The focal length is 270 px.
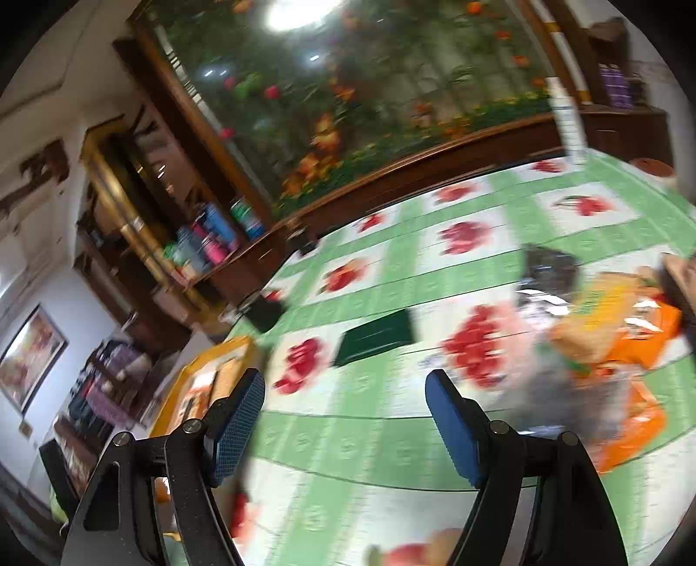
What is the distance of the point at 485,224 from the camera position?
344 millimetres

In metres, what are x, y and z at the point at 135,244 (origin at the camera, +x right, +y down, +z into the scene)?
(-1.899, -0.512, 1.854)

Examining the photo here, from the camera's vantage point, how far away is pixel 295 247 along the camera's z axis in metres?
0.68

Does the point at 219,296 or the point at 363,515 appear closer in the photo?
the point at 363,515

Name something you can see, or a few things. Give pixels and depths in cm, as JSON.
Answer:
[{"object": "flat dark green packet", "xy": [376, 338], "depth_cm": 28.3}, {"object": "slick green-and-white checked tablecloth", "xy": [435, 270], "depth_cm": 33.0}]

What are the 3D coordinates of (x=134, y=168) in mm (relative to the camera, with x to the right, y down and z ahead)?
(-1867, -1175, 1610)

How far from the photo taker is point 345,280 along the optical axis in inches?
17.46

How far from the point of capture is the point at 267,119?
3.742 feet

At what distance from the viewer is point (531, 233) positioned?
272 millimetres

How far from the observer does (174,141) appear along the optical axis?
121.1 centimetres

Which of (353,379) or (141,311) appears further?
(141,311)

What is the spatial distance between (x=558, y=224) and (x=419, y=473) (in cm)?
32.6

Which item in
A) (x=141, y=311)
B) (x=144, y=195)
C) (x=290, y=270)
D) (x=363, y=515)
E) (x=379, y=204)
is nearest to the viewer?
(x=363, y=515)

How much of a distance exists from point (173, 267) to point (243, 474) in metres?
2.11

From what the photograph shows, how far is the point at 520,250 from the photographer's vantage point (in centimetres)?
26.5

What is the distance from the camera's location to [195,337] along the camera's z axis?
10.830 feet

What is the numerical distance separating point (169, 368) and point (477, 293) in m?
3.85

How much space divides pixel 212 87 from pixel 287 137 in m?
0.61
